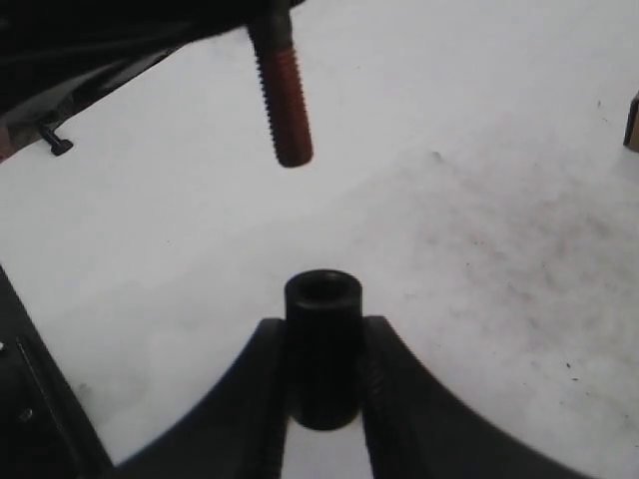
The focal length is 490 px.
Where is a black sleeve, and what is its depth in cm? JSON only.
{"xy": [324, 344], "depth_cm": 10.7}
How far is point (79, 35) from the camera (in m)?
0.106
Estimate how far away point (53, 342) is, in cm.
36.8
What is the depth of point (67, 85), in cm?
10.9
